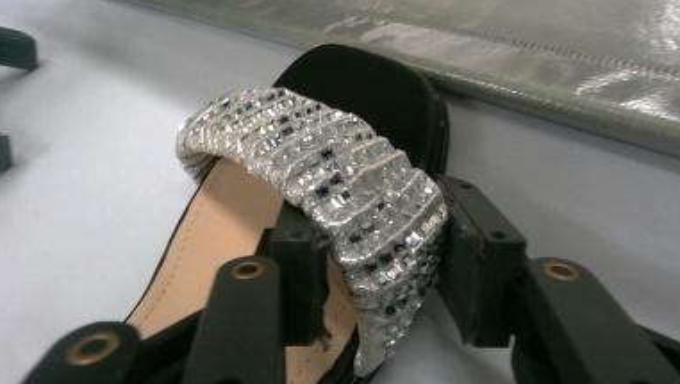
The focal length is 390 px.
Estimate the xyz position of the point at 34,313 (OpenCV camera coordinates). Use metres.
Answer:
(-0.120, 0.048, 0.154)

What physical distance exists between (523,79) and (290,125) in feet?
0.303

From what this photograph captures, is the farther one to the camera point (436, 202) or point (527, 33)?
point (527, 33)

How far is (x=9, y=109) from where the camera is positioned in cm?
24.6

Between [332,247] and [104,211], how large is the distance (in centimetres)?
14.0

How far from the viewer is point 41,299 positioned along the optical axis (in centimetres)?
15.7

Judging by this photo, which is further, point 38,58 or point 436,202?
point 38,58

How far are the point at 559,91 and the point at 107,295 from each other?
0.583 ft

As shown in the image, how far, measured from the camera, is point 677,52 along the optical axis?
124 millimetres

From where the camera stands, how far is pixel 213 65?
203mm

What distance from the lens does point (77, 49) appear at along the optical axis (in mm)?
260

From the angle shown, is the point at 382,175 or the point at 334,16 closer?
the point at 382,175

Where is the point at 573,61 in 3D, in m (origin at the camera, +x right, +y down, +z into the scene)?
(0.083, -0.046, 0.134)

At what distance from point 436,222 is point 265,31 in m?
0.157

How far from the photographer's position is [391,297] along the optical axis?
0.079m

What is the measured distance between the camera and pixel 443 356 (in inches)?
4.09

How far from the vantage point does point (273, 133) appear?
8.9 centimetres

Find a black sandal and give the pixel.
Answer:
(236,238)
